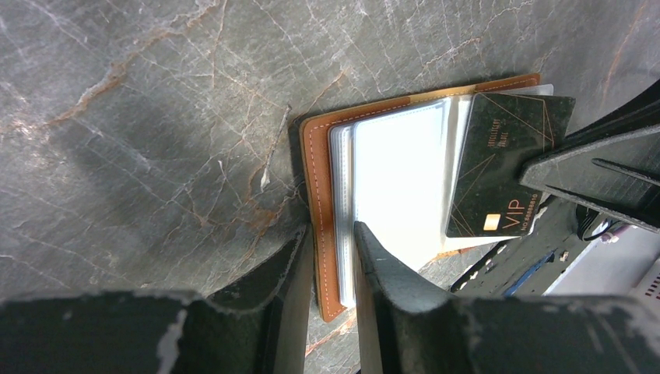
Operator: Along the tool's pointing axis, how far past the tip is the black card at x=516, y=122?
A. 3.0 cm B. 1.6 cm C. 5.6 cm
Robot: C. 5.6 cm
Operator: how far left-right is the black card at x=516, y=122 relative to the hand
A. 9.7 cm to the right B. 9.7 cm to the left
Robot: A. 9.7 cm to the right
